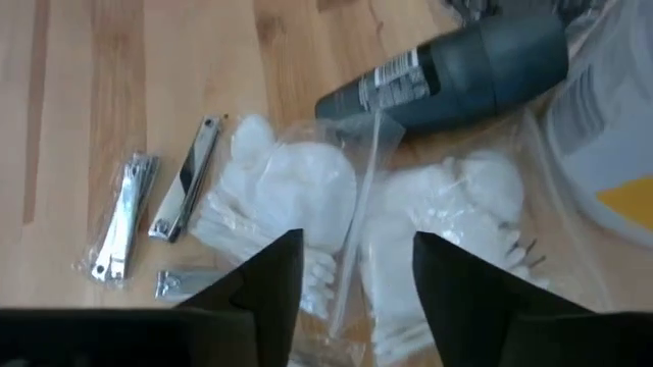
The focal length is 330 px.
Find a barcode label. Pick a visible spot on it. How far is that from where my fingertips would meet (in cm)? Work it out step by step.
Where the fingertips would meet: pixel (360, 241), depth ≈ 10.9 cm
Barcode label: pixel (395, 69), depth ≈ 15.7 cm
Forward = object depth - fingertip depth = 15.7 - 10.9 = 4.8 cm
Right of the fingertips ≈ 2.1 cm
Down from the fingertips ≈ -7.3 cm
Straight-line distance = sqrt(forward^2 + right^2 + down^2) = sqrt(4.8^2 + 2.1^2 + (-7.3)^2) = 9.0 cm
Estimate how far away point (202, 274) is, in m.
0.183
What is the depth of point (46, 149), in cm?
23.8
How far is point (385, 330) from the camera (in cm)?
14.0
